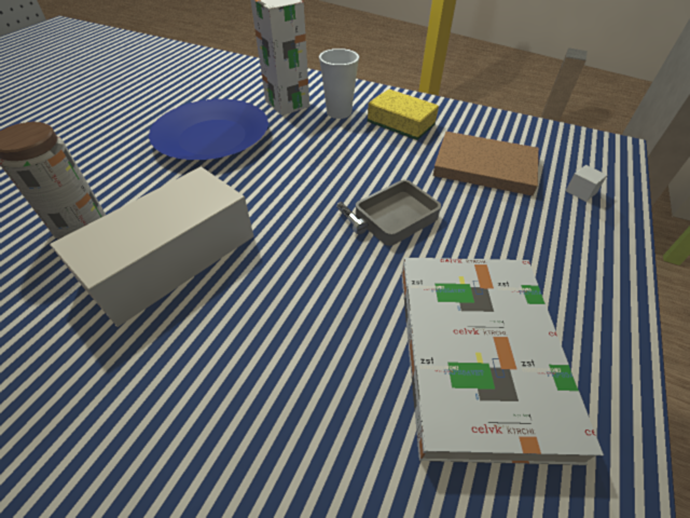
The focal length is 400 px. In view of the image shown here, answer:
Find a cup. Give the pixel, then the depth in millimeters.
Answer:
[339, 81], 728 millimeters

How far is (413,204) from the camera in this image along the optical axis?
0.614 metres

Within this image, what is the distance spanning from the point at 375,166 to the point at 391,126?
0.121 m

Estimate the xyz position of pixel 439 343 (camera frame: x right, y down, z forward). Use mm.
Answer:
(100, 90, 421)

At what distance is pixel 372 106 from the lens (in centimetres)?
75.3

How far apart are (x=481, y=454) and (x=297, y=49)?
0.702 m

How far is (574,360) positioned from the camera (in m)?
0.443

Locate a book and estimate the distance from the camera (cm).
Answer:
(490,367), 40.4 cm

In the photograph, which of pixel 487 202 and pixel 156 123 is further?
pixel 156 123

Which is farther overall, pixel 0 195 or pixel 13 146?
pixel 0 195

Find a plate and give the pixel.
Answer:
(208, 128)

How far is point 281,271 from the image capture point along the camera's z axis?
20.72 inches

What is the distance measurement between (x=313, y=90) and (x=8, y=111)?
0.615 metres

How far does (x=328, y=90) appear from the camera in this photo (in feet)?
2.461

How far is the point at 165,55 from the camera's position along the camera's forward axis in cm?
99.0

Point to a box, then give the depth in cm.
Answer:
(283, 53), 71.7 cm

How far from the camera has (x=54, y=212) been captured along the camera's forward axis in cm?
51.4

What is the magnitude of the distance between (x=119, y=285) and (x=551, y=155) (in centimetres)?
70.7

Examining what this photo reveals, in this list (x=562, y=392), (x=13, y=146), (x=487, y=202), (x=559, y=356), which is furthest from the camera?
(x=487, y=202)

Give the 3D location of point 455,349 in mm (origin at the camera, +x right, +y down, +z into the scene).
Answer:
(116, 94, 417)

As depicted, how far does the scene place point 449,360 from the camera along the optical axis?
0.408 metres
